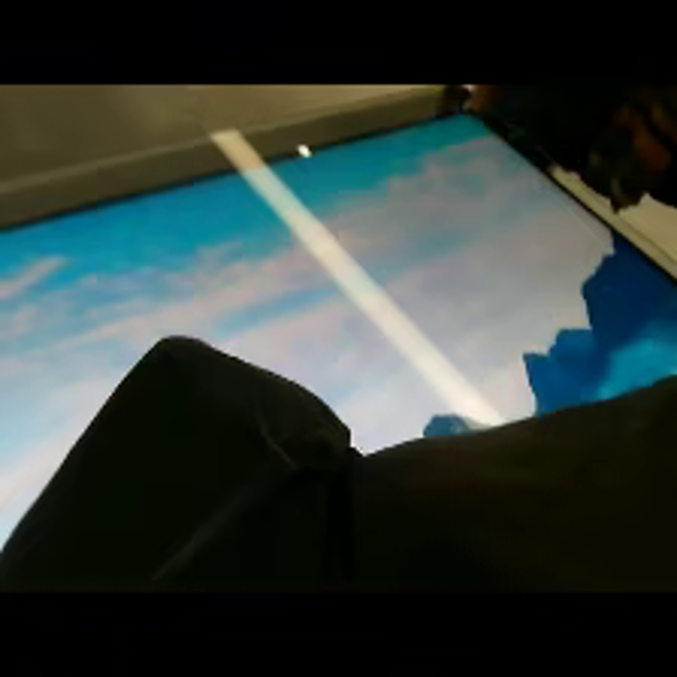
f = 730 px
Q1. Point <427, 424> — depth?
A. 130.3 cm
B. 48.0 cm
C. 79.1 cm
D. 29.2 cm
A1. C.

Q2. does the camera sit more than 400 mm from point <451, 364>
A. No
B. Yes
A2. B.

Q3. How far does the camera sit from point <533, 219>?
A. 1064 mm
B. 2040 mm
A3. A.

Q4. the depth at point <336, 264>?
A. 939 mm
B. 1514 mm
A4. A.

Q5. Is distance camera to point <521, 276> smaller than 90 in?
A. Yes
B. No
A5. A.

